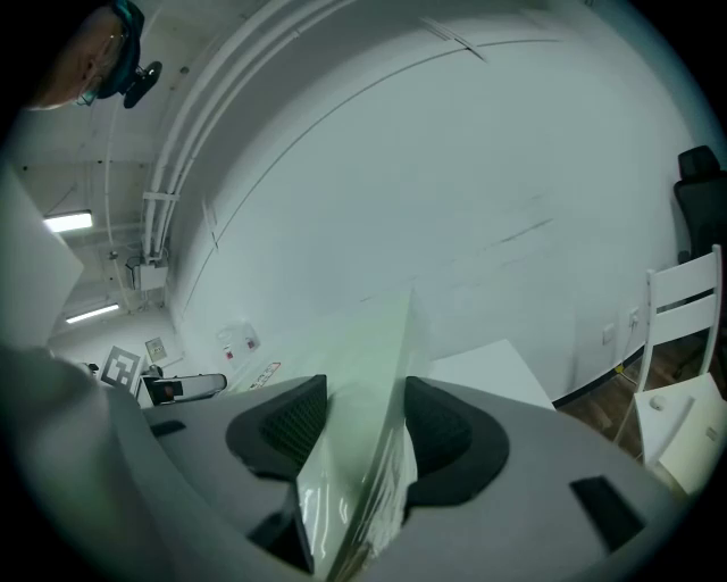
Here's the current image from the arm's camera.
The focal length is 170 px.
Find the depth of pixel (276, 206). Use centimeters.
100.9 centimeters

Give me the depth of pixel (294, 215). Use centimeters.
96.7 centimeters

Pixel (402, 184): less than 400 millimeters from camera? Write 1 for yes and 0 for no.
0

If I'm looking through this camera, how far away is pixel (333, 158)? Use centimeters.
80.9 centimeters

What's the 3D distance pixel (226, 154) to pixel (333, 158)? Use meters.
1.386 meters

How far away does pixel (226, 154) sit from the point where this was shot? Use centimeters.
115.1 centimeters

